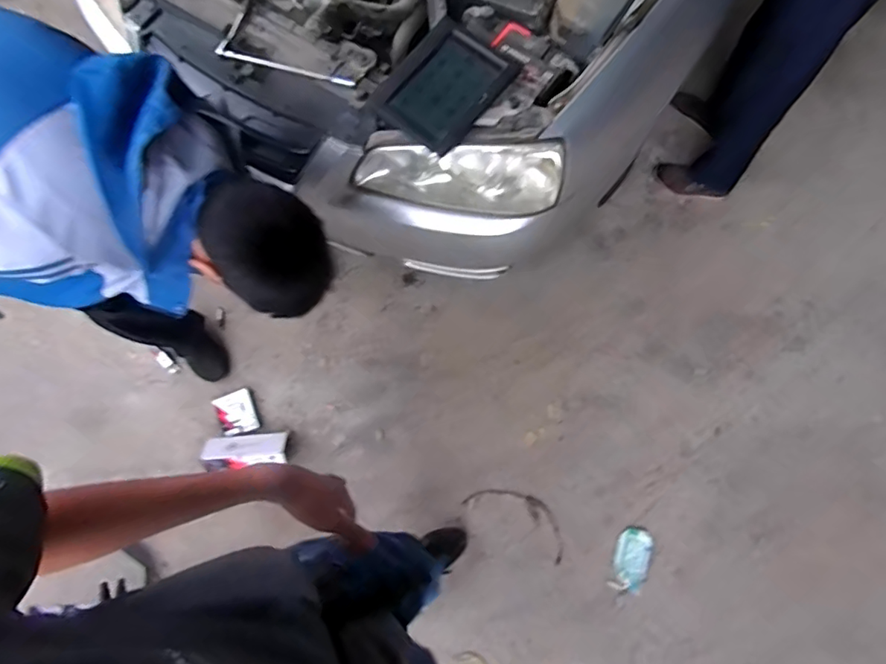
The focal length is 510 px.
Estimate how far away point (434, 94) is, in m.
1.041
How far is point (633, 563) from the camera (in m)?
1.404
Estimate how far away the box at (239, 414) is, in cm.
147.4
